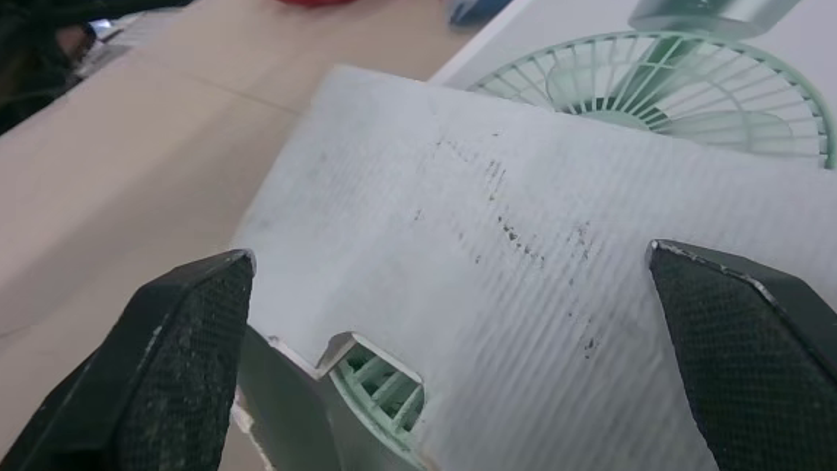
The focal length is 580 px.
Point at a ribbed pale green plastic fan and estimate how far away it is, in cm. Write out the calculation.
Position in the image: (700, 88)
Endpoints: (539, 52), (829, 117)
Size in the image = √((829 - 539)² + (117 - 52)²) = 297 px
Real size ≈ 8.9 cm
Distance = focal length × real size / size in the image = 580 × 8.9 / 297 = 17.4 cm
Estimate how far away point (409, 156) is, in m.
0.152
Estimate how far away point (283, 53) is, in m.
0.522
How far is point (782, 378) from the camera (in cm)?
6.6
